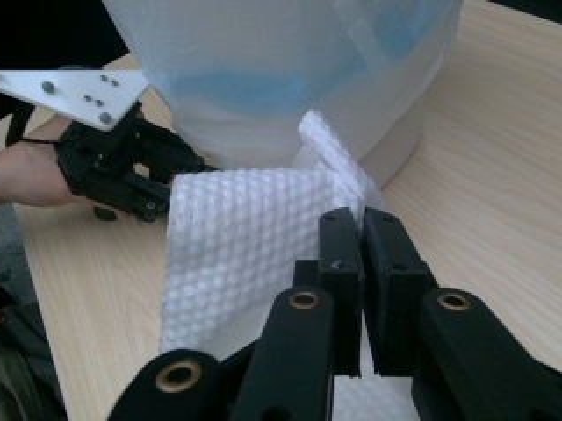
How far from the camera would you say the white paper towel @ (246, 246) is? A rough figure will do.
12 centimetres
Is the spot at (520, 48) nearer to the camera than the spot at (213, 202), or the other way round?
the spot at (213, 202)
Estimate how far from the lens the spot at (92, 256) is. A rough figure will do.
37 centimetres
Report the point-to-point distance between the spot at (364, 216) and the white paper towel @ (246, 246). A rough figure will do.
4 centimetres
